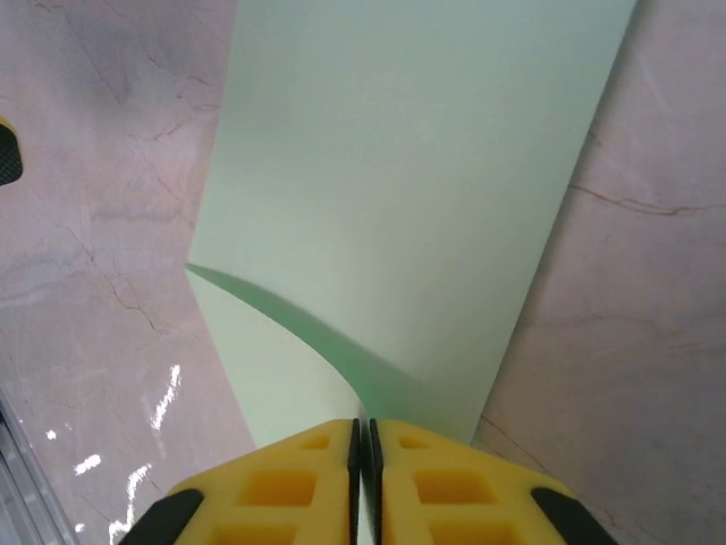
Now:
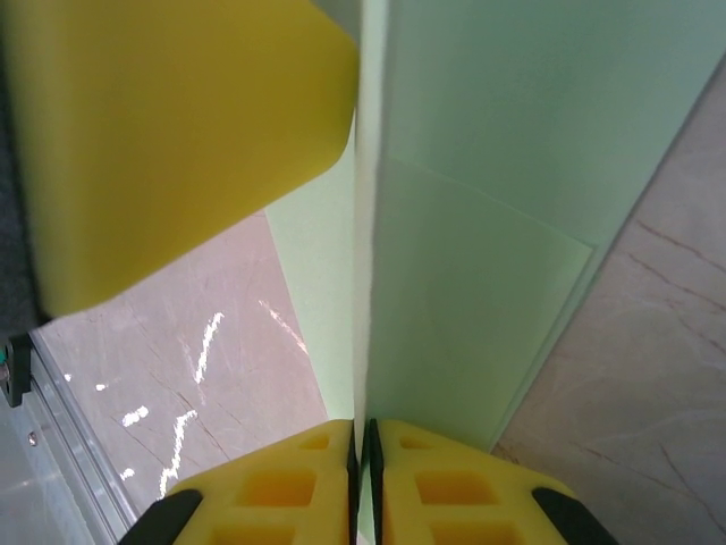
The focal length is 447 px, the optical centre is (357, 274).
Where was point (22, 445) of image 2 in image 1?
out of view
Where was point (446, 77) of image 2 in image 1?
[357, 291]
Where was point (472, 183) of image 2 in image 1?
[375, 362]
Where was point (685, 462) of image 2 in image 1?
out of view
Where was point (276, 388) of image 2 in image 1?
hidden
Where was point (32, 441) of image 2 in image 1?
out of view
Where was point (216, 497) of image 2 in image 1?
on the gripper
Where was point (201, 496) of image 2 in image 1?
on the gripper
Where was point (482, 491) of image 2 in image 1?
on the gripper
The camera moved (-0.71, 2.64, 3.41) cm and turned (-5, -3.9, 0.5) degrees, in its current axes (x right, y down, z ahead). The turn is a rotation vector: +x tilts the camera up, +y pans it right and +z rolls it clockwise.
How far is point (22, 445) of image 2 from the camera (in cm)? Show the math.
Same point in image 1: out of view, so can't triangulate
Depth by eye ≈ 34.2 cm
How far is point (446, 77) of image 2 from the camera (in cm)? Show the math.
Same point in image 1: (357, 291)
Lens distortion: small
With the camera's turn undone = (357, 291) rotated by (5, 3.9, -0.5) degrees = (387, 252)
Disparity in y = 252 - 77 = 175 px
Pixels from centre = 252 - 274 = -22 px
Depth = (focal length * move down - pixels from centre * move ahead) / disparity = (447 * 2.64 - (-22) * 3.41) / 175 = (1180.08 - (-75.02)) / 175 = 1255.1 / 175 = 7.2 cm
